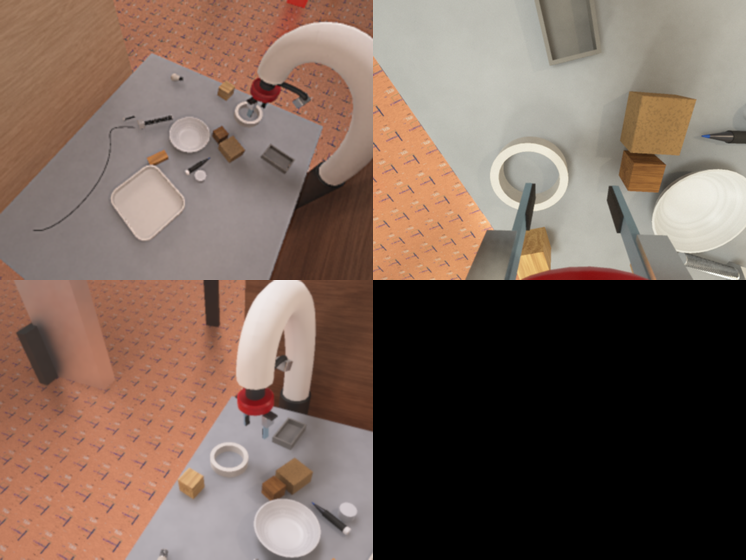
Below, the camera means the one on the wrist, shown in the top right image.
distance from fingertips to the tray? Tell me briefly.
16.8 centimeters, roughly.
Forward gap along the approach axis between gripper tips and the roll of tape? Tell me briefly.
10.0 centimeters more.
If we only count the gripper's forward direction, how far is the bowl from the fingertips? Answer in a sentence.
The bowl is 11.5 centimeters ahead.
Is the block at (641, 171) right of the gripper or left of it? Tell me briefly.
Right, I think.
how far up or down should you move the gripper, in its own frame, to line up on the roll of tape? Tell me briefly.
Around 8.0 centimeters down, I think.
